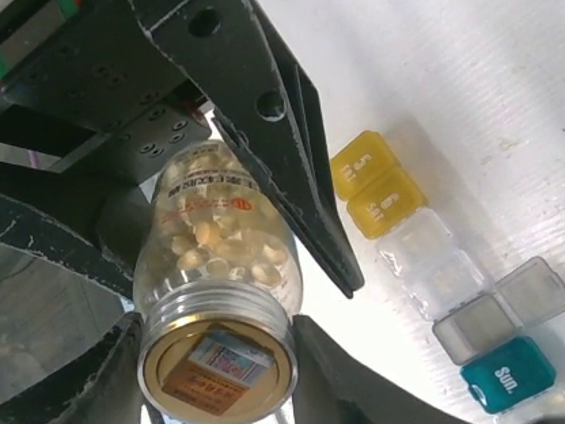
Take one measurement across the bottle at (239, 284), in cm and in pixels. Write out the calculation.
Real size ≈ 4.8 cm
Endpoints: (135, 284), (300, 284)
Apparent size = 300 - 135 = 165 px
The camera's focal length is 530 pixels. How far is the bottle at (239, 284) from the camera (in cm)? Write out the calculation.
Depth = focal length × real size / apparent size = 530 × 4.8 / 165 = 15.4 cm
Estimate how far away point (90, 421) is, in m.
0.082
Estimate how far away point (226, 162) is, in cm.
17.3
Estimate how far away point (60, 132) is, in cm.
16.4
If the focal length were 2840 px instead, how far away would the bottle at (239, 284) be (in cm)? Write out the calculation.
Depth = focal length × real size / apparent size = 2840 × 4.8 / 165 = 82.6 cm
